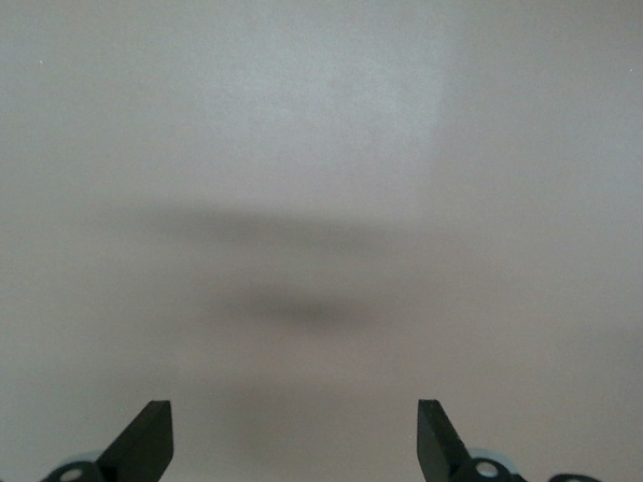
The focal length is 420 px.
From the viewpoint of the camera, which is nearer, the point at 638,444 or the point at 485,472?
the point at 485,472

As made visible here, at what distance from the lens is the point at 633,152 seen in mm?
431

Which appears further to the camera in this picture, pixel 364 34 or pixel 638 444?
pixel 638 444

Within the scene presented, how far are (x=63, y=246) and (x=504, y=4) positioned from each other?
498 millimetres

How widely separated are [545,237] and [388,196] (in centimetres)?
17.8

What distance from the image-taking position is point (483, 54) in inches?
15.96

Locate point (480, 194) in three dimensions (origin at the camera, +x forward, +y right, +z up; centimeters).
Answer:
(43.5, 16.6, 4.9)

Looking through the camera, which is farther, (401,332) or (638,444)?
(638,444)

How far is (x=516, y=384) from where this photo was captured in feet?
1.583

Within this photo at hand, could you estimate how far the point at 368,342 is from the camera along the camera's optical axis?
0.464 metres

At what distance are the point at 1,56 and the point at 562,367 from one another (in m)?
0.668

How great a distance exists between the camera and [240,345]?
0.458m

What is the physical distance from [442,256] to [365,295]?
92mm

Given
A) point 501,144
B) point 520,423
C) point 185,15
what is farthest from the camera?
point 520,423

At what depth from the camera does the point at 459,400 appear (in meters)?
0.484

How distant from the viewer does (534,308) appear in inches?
18.24

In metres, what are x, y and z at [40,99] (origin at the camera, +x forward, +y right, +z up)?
(0.399, -0.268, 0.135)

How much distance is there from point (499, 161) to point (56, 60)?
44.1 centimetres

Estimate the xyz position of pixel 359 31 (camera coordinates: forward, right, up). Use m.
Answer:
(0.397, 0.036, 0.198)

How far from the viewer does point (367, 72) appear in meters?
0.405

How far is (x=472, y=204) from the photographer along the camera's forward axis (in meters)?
0.437

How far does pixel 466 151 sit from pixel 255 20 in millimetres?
240

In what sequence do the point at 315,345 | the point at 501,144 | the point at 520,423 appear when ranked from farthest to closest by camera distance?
the point at 520,423 → the point at 315,345 → the point at 501,144
